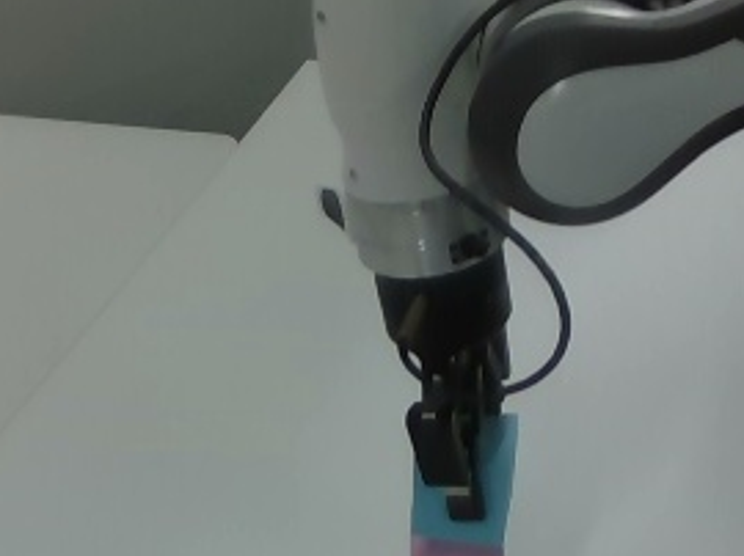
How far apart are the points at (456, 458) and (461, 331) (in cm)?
7.4
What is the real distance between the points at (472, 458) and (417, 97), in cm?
23.2
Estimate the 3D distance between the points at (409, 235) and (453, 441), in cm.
12.5
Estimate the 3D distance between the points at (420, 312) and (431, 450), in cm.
8.1
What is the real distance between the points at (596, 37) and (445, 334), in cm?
22.3
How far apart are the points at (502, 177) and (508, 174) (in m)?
0.006
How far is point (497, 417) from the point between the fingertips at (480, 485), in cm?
4.5
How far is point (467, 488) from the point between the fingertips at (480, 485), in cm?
5.2
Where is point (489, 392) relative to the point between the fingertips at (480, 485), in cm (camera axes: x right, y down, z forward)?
0.2, -5.8, -1.8
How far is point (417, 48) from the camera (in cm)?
84.7
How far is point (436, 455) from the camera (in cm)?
97.5
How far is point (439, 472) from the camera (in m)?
0.99
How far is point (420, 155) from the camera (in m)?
0.88
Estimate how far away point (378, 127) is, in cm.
87.6
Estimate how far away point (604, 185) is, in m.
0.79
